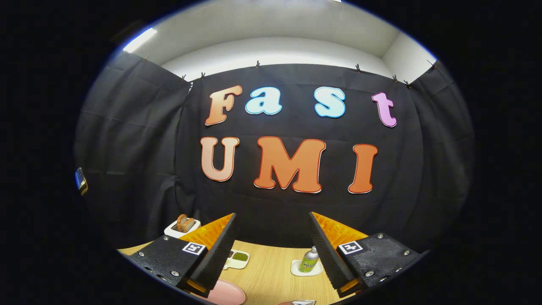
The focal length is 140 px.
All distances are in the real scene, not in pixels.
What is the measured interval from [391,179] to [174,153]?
142.6cm

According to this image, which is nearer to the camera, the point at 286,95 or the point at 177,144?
the point at 286,95

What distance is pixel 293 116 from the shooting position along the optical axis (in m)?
0.71

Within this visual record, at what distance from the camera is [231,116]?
2.626ft

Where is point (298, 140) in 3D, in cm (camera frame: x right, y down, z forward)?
(12.0, -10.4, 69.7)

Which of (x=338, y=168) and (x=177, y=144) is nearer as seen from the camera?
(x=338, y=168)

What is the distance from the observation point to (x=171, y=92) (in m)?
0.76

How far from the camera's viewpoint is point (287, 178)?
696mm

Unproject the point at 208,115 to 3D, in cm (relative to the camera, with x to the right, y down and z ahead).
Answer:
(-45.6, -34.0, 84.6)

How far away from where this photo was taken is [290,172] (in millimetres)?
695

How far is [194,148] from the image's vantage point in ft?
2.82

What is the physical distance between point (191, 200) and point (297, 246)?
0.81 metres

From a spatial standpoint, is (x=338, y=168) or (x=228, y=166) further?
(x=228, y=166)

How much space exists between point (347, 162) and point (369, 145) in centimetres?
16.9

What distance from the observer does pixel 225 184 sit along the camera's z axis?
2.594 ft

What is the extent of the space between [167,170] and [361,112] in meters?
1.30

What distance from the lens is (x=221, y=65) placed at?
0.90 m

